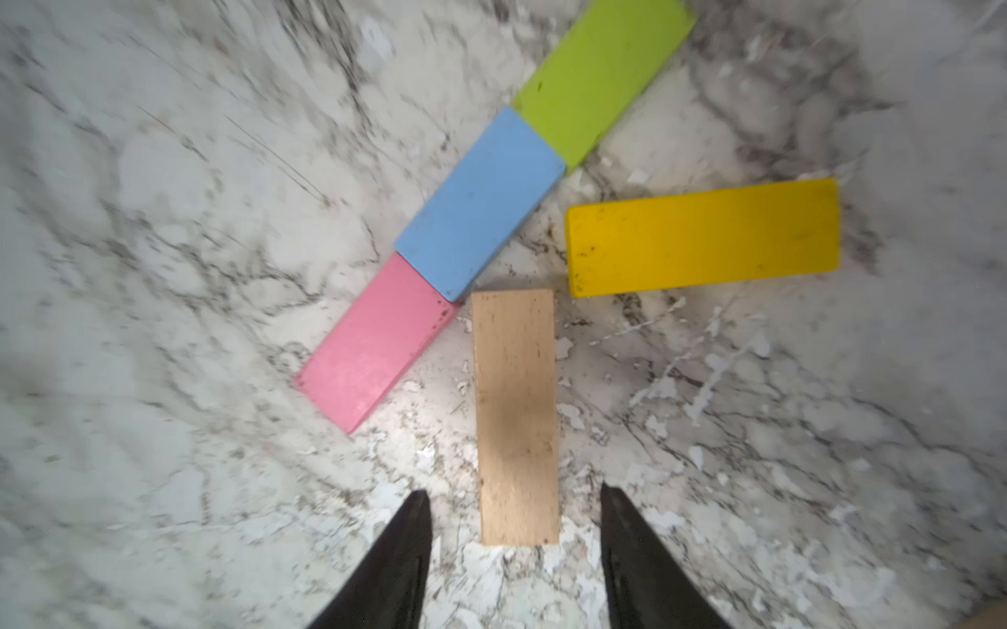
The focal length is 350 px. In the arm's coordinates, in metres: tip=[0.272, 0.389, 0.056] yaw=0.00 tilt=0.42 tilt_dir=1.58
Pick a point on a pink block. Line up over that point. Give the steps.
Pink block: at (376, 348)
Where the gripper would land: (508, 457)
Gap right in the image ≈ -0.047 m
Gap up in the image ≈ 0.036 m
Image right, in the arm's axes = (cos(yaw), sin(yaw)) = (cos(0.00), sin(0.00)) = (1.000, 0.000)
Image up, in the arm's axes = (-sin(yaw), cos(yaw)) = (0.000, 1.000)
Move = gap right * image right + gap up * image up = -0.047 * (1.000, 0.000) + 0.036 * (0.000, 1.000) = (-0.047, 0.036) m
New position = tip + move = (0.272, 0.389) + (-0.047, 0.036) = (0.225, 0.425) m
Distance to move = sqrt((-0.047)^2 + 0.036^2) = 0.059 m
Already lined up (within 0.02 m)? 0.059 >= 0.02, so no
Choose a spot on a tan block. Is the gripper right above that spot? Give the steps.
Tan block: at (515, 414)
Where the gripper would land: (508, 457)
Gap right in the image ≈ 0.003 m
Gap up in the image ≈ 0.015 m
Image right, in the arm's axes = (cos(yaw), sin(yaw)) = (cos(0.00), sin(0.00)) = (1.000, 0.000)
Image up, in the arm's axes = (-sin(yaw), cos(yaw)) = (0.000, 1.000)
Move = gap right * image right + gap up * image up = 0.003 * (1.000, 0.000) + 0.015 * (0.000, 1.000) = (0.003, 0.015) m
New position = tip + move = (0.272, 0.389) + (0.003, 0.015) = (0.275, 0.404) m
Distance to move = sqrt(0.003^2 + 0.015^2) = 0.015 m
Lined up (within 0.02 m)? 0.015 < 0.02, so yes
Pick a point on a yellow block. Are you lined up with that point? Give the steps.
Yellow block: at (703, 236)
Where the gripper would land: (508, 457)
Gap right in the image ≈ 0.066 m
Gap up in the image ≈ 0.074 m
Image right, in the arm's axes = (cos(yaw), sin(yaw)) = (cos(0.00), sin(0.00)) = (1.000, 0.000)
Image up, in the arm's axes = (-sin(yaw), cos(yaw)) = (0.000, 1.000)
Move = gap right * image right + gap up * image up = 0.066 * (1.000, 0.000) + 0.074 * (0.000, 1.000) = (0.066, 0.074) m
New position = tip + move = (0.272, 0.389) + (0.066, 0.074) = (0.338, 0.463) m
Distance to move = sqrt(0.066^2 + 0.074^2) = 0.099 m
Lined up (within 0.02 m)? 0.099 >= 0.02, so no
